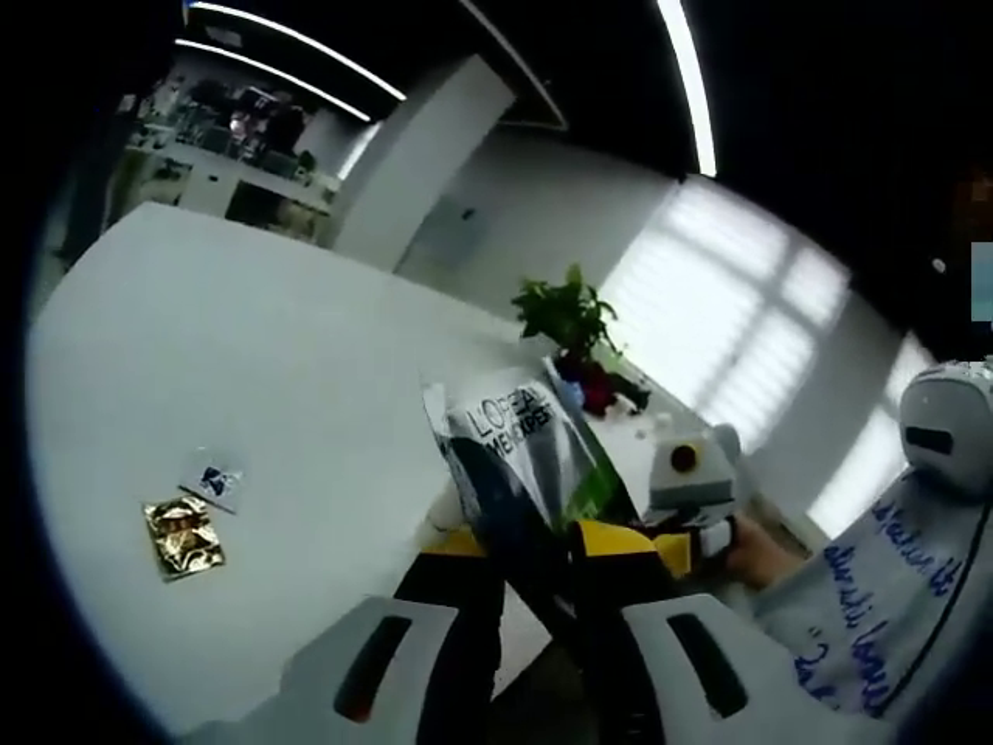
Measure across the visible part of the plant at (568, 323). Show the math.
True size ≈ 27.2 cm
Edges: (557, 285), (580, 361)
Size in the image = sqrt((580 - 557)^2 + (361 - 285)^2) = 79 px
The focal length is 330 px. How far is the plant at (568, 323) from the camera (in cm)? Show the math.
Depth = focal length * true size / size in the image = 330 * 27.2 / 79 = 113.6 cm
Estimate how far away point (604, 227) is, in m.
2.42
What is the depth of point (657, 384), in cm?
224.3
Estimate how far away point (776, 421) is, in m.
1.85
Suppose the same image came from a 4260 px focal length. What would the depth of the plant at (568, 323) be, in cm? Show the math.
Depth = focal length * true size / size in the image = 4260 * 27.2 / 79 = 1466.7 cm
